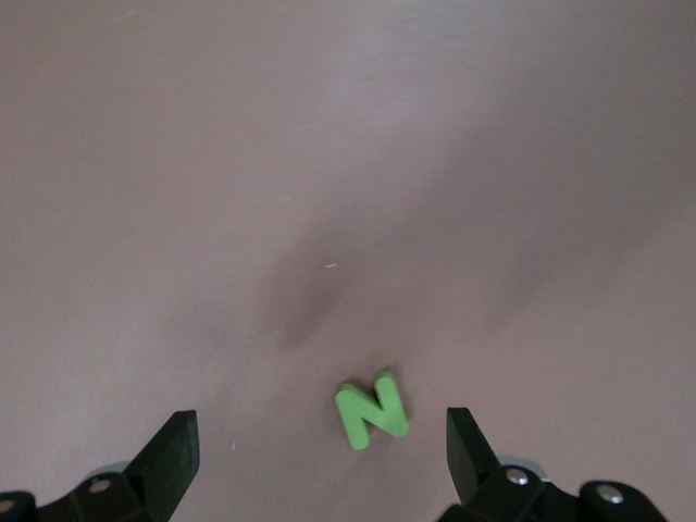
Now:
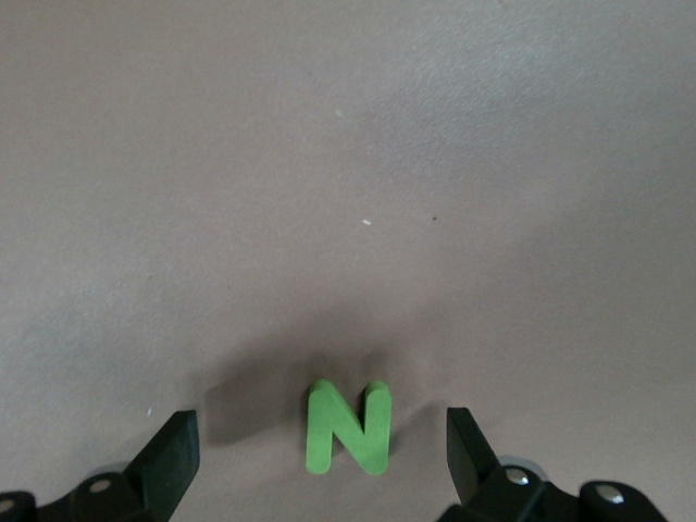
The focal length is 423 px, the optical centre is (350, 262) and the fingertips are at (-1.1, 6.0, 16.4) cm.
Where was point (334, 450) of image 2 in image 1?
[368, 429]
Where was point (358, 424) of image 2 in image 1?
[377, 406]
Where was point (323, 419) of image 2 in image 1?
[351, 410]
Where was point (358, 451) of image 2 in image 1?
[383, 424]
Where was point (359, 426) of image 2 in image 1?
[378, 407]
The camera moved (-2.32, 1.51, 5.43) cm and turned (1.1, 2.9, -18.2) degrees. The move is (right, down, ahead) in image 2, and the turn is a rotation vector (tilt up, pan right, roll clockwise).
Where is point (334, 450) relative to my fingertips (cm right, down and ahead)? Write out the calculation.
Match in image 1: (368, 429)
Lens distortion: small
Without the rotation = (368, 429) rotated by (-1.1, -2.9, 18.2) degrees = (292, 433)
Disparity in x = 292 − 334 = -42 px
Pixels from centre = 292 − 350 = -58 px
Depth = (focal length × move right − pixels from centre × move ahead) / disparity = (423 × (-2.32) − (-58) × 5.43) / (-42) = (-981.36 − (-314.94)) / (-42) = -666.42 / (-42) = 15.9 cm
Right of the camera = (x − centre x) × depth / focal length = (334 − 350) × 15.9 / 423 = -0.6 cm
Down from the camera = (y − centre y) × depth / focal length = (450 − 262) × 15.9 / 423 = 7.1 cm
From the fingertips = (right, down, depth) − fingertips = (-0.6, 7.1, 15.9) − (-1.1, 6.0, 16.4) = (0.5, 1.1, -0.5) cm
Between the fingers? maybe
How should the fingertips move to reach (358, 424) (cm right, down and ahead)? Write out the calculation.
Match in image 1: (377, 406)
Lens distortion: small
Without the rotation = (377, 406) rotated by (-1.1, -2.9, 18.2) degrees = (308, 413)
Disparity in x = 308 − 358 = -50 px
Pixels from centre = 308 − 350 = -42 px
Depth = (focal length × move right − pixels from centre × move ahead) / disparity = (423 × (-2.32) − (-42) × 5.43) / (-50) = (-981.36 − (-228.06)) / (-50) = -753.3 / (-50) = 15.1 cm
Right of the camera = (x − centre x) × depth / focal length = (358 − 350) × 15.1 / 423 = 0.3 cm
Down from the camera = (y − centre y) × depth / focal length = (424 − 262) × 15.1 / 423 = 5.8 cm
From the fingertips = (right, down, depth) − fingertips = (0.3, 5.8, 15.1) − (-1.1, 6.0, 16.4) = (1.4, -0.2, -1.3) cm
Between the fingers? yes
